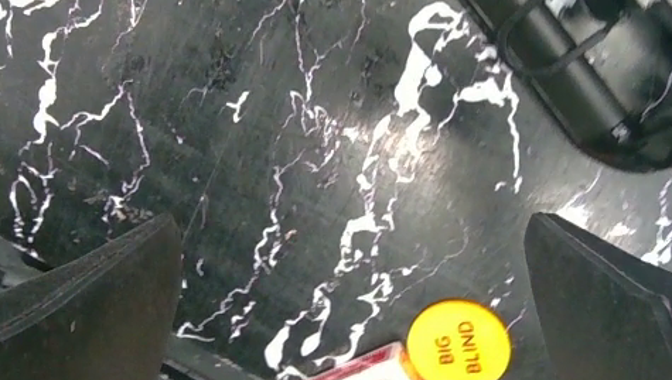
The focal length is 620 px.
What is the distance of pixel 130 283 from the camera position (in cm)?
11.9

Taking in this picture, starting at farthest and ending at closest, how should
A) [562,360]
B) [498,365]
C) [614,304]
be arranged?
[498,365], [562,360], [614,304]

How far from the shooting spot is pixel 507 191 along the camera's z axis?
10.86 inches

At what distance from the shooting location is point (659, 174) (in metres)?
0.26

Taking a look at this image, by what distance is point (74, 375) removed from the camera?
0.10 metres

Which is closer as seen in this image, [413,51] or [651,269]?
[651,269]

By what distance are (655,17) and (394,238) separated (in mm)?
149

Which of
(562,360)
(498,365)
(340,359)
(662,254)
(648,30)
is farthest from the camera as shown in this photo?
(340,359)

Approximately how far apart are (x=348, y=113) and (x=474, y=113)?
0.187ft

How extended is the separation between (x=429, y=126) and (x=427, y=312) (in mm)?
92

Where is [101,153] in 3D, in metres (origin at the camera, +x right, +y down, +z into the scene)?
(-0.119, -0.019, 0.315)

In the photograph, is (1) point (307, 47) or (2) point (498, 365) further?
(2) point (498, 365)

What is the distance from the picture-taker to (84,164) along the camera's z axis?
319 mm

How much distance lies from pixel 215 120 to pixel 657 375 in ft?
0.80

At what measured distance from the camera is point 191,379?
347 millimetres

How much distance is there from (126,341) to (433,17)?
0.635ft

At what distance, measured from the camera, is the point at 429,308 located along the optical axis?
0.982 ft

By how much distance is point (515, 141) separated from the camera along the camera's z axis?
0.27m

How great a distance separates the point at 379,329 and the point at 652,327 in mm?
233

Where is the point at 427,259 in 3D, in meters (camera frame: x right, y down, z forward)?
(0.044, 0.033, 0.294)

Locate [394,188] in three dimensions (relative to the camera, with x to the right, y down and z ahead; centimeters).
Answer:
(2.7, -0.1, 28.7)

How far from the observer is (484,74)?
262 millimetres
